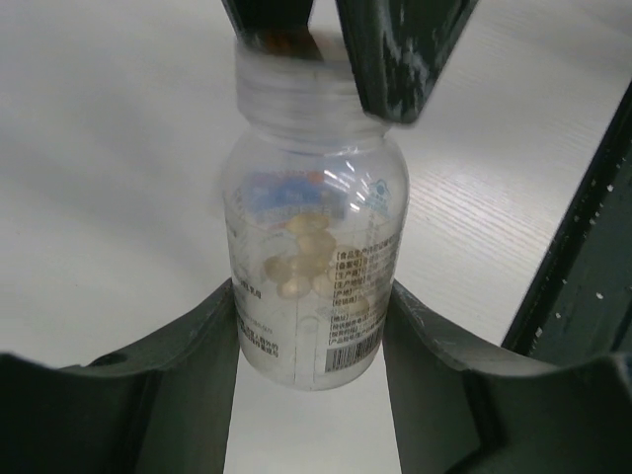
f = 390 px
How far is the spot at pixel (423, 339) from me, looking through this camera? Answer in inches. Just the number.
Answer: 3.4
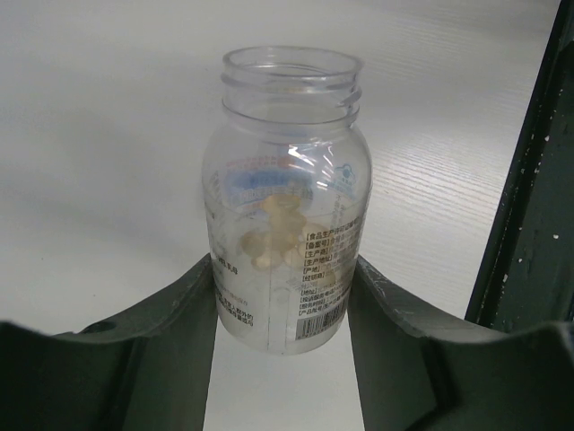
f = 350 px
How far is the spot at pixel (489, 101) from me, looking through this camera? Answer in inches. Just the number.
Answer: 13.1
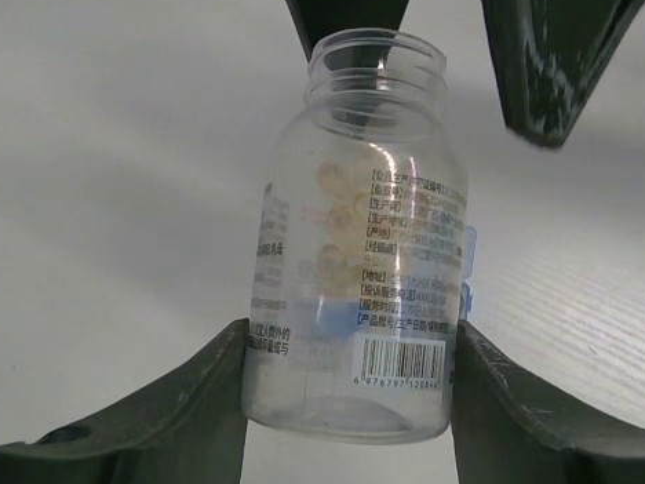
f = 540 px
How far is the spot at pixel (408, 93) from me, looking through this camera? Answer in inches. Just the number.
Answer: 4.9
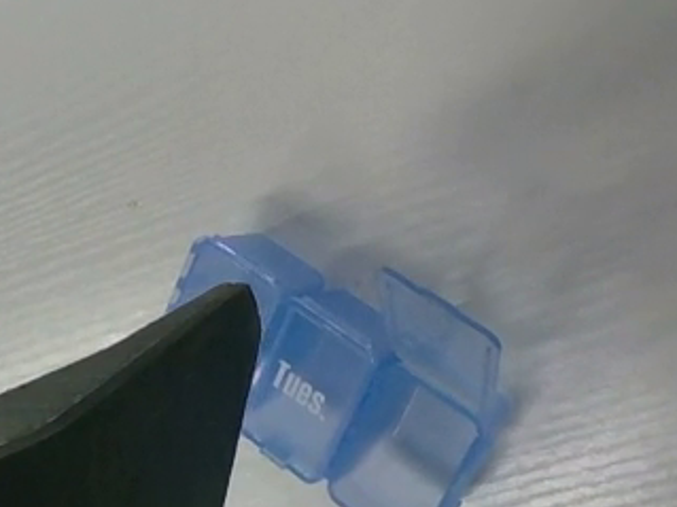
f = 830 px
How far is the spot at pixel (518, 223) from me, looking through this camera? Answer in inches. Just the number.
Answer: 7.5
